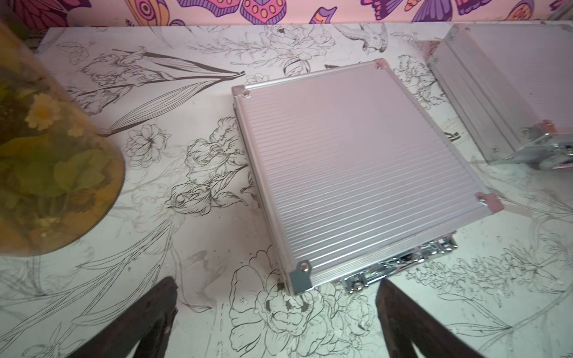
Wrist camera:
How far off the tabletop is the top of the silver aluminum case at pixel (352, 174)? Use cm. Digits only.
6.3
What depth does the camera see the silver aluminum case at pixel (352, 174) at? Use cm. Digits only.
18.9
